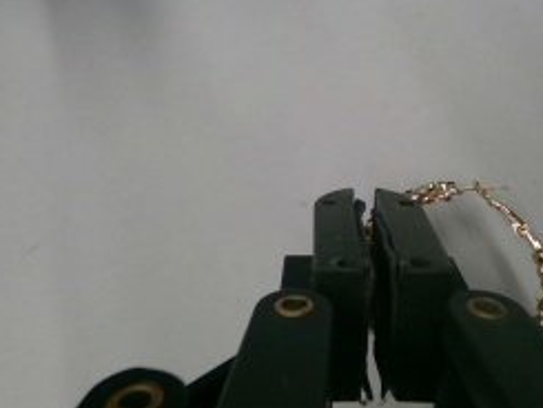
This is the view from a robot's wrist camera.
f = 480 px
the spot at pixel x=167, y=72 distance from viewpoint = 7 in
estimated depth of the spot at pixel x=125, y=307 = 6 in
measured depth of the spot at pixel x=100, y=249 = 6 in
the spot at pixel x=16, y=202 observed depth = 7 in
